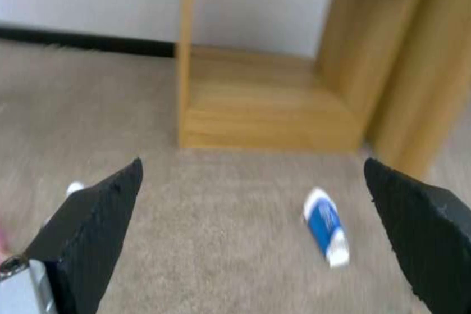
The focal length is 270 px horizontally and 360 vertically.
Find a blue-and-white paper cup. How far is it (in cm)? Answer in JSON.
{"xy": [327, 233], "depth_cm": 57.7}
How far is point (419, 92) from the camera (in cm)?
72.9
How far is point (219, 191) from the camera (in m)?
0.672
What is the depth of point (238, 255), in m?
0.562
